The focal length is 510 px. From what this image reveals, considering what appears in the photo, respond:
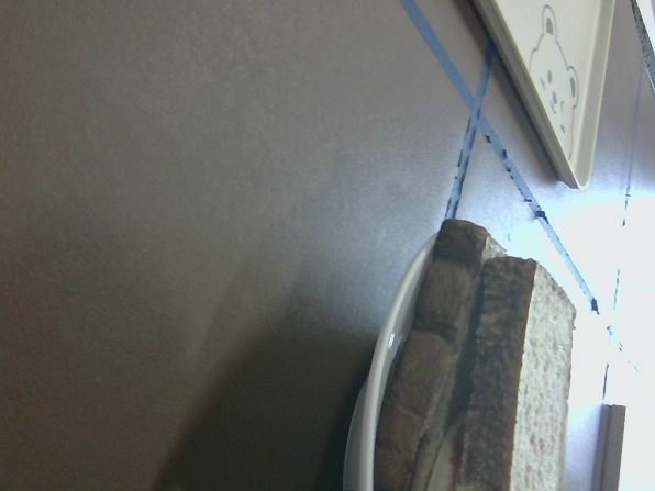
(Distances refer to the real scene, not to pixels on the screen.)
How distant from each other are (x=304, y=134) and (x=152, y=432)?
10.9cm

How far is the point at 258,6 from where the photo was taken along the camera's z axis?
0.166 m

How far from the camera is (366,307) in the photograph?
21.1cm

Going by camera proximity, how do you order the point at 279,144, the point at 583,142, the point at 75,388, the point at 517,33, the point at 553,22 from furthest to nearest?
the point at 583,142, the point at 553,22, the point at 517,33, the point at 279,144, the point at 75,388

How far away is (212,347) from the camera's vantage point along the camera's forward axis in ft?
0.501

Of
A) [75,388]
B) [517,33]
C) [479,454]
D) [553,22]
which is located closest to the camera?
[75,388]

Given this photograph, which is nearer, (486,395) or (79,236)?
(79,236)

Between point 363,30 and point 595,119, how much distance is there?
328mm

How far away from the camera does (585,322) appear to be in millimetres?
466

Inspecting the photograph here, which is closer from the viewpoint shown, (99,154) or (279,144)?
(99,154)

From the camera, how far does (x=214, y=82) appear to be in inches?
6.05

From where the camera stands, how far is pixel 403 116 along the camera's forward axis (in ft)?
0.764

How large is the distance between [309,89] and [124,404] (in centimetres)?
12.0

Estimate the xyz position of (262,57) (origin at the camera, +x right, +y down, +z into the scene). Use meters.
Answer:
(-0.021, -0.062, 0.168)

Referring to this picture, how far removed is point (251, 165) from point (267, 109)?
0.021m

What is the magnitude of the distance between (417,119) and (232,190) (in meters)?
0.118

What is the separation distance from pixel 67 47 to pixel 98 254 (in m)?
0.050

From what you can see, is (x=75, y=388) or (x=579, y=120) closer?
(x=75, y=388)

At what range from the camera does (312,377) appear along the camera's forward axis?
18.6 centimetres

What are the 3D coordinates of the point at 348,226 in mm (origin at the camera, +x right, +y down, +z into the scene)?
(8, -7, 203)

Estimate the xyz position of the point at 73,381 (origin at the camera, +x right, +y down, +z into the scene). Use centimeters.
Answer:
(-6.1, 3.3, 12.2)

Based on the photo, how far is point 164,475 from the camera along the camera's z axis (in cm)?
14.0

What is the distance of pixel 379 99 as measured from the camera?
0.717 ft
